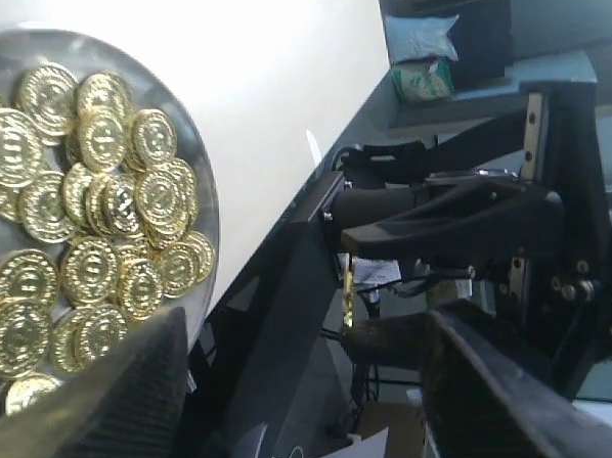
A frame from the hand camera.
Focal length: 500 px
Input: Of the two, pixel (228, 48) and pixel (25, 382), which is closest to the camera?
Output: It looks like pixel (25, 382) is nearer.
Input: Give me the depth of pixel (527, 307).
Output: I'd say 21.7 cm.
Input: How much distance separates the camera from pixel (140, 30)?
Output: Looks like 30.1 cm.
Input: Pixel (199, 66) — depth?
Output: It's 35.5 cm away.
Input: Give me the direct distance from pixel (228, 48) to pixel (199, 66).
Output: I get 4.5 cm.
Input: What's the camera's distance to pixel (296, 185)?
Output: Maybe 49.7 cm.
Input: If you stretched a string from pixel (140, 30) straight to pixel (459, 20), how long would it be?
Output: Roughly 288.8 cm in a straight line.
